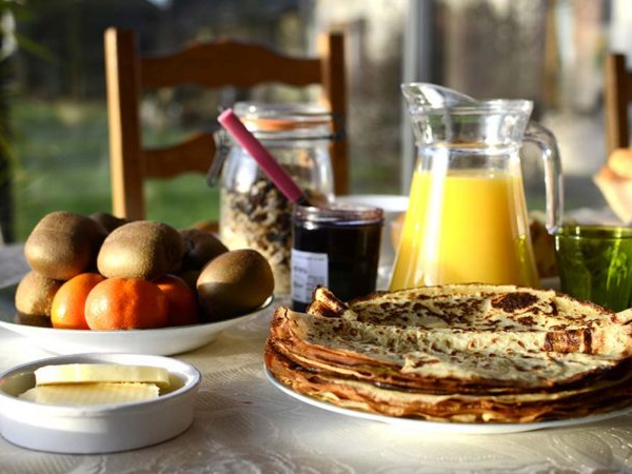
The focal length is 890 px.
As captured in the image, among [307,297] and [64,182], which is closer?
[307,297]

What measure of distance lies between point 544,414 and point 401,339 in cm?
13

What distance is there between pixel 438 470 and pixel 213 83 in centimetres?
130

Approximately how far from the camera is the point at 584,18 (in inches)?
147

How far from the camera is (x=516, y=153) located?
3.25 ft

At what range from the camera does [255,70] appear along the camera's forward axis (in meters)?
1.80

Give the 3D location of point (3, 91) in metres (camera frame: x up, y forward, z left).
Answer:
(0.43, 2.64, 0.93)

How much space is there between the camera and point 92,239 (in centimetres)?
88

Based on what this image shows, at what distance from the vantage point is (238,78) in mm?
1781

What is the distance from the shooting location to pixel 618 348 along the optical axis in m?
0.64

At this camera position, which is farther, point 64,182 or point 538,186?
point 64,182

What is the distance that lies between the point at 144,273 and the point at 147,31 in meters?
3.38

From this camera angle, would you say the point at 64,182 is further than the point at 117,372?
Yes

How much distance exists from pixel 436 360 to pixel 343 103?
51.7 inches

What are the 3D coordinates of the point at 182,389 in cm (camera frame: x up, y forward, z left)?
(-10, 61, 9)

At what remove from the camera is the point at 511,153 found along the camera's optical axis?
0.98 meters

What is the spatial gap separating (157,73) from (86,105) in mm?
2561

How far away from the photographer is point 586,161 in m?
3.89

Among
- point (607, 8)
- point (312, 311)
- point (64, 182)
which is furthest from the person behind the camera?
point (64, 182)

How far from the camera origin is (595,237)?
96 cm

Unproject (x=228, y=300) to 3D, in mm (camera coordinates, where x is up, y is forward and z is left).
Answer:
(-60, 842, 83)

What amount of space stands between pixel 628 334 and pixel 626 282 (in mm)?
326

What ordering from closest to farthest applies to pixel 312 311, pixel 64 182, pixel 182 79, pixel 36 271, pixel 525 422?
pixel 525 422 → pixel 312 311 → pixel 36 271 → pixel 182 79 → pixel 64 182
